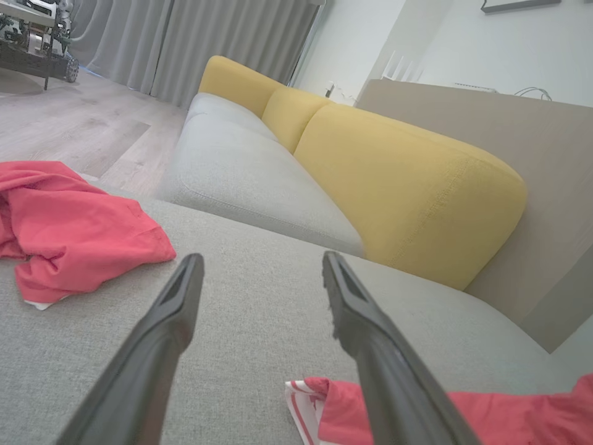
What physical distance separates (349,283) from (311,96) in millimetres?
1864

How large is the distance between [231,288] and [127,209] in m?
0.144

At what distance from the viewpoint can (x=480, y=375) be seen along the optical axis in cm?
42.7

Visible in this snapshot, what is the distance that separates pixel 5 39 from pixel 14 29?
110 mm

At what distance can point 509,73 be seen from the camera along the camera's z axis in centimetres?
135.3

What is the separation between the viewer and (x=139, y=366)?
63 mm

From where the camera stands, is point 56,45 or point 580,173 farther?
point 56,45

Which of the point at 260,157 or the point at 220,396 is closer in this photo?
the point at 220,396

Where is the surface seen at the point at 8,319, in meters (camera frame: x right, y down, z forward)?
(-0.216, 0.074, 0.199)

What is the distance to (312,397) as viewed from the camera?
25.3 centimetres

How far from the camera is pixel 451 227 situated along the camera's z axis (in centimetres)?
80.7

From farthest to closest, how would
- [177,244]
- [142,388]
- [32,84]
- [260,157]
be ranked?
[32,84] > [260,157] > [177,244] > [142,388]

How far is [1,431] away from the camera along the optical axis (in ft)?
0.493

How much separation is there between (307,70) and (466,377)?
2946mm

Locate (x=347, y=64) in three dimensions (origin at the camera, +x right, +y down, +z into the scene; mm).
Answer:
(354, -1112, 2145)

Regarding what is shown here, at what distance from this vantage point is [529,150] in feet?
3.034

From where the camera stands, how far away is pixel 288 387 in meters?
0.248
